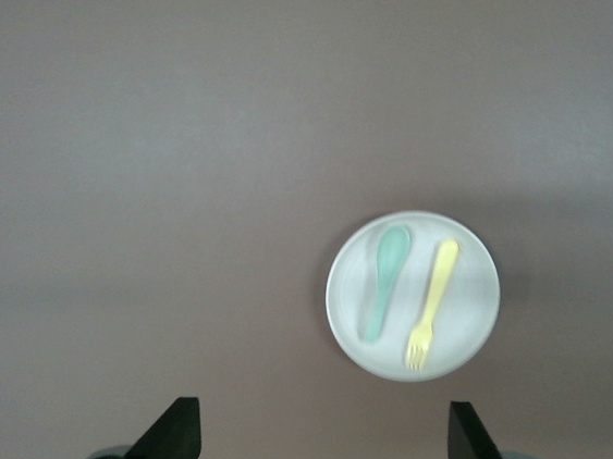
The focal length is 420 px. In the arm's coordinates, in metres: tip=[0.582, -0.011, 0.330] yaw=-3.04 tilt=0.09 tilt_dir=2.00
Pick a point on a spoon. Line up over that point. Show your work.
Spoon: at (384, 281)
Spot straight below the gripper: (334, 271)
Error right in the image ≈ 0.058 m
Error up in the image ≈ -0.014 m
Image right, in the arm's axes = (cos(yaw), sin(yaw)) = (cos(-3.04), sin(-3.04)) = (-0.995, -0.101)
Image up, in the arm's axes = (-sin(yaw), cos(yaw)) = (0.101, -0.995)
Move = error right × image right + error up × image up = 0.058 × (-0.995, -0.101) + (-0.014) × (0.101, -0.995) = (-0.059, 0.008) m
Target = tip + move = (0.582, -0.011) + (-0.059, 0.008) = (0.523, -0.003) m
Length of the move = √((-0.059)² + 0.008²) = 0.060 m
Lined up before the move (within 0.02 m)? 0.060 ≥ 0.02, so no
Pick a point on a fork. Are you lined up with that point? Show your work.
Fork: at (430, 304)
Spot straight below the gripper: (334, 271)
Error right in the image ≈ 0.112 m
Error up in the image ≈ -0.044 m
Image right, in the arm's axes = (cos(yaw), sin(yaw)) = (cos(-3.04), sin(-3.04)) = (-0.995, -0.101)
Image up, in the arm's axes = (-sin(yaw), cos(yaw)) = (0.101, -0.995)
Move = error right × image right + error up × image up = 0.112 × (-0.995, -0.101) + (-0.044) × (0.101, -0.995) = (-0.116, 0.032) m
Target = tip + move = (0.582, -0.011) + (-0.116, 0.032) = (0.466, 0.021) m
Length of the move = √((-0.116)² + 0.032²) = 0.120 m
Lined up (within 0.02 m)? 0.120 ≥ 0.02, so no
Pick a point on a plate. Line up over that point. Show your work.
Plate: at (469, 295)
Spot straight below the gripper: (334, 271)
Error right in the image ≈ 0.159 m
Error up in the image ≈ -0.035 m
Image right, in the arm's axes = (cos(yaw), sin(yaw)) = (cos(-3.04), sin(-3.04)) = (-0.995, -0.101)
Image up, in the arm's axes = (-sin(yaw), cos(yaw)) = (0.101, -0.995)
Move = error right × image right + error up × image up = 0.159 × (-0.995, -0.101) + (-0.035) × (0.101, -0.995) = (-0.162, 0.019) m
Target = tip + move = (0.582, -0.011) + (-0.162, 0.019) = (0.420, 0.008) m
Length of the move = √((-0.162)² + 0.019²) = 0.163 m
Lined up before the move (within 0.02 m)? 0.163 ≥ 0.02, so no
